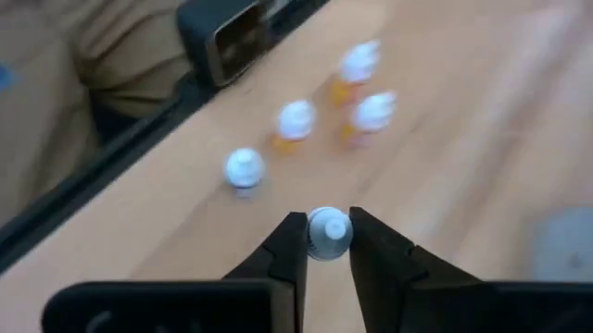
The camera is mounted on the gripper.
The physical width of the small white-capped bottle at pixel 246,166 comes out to 2.0 centimeters.
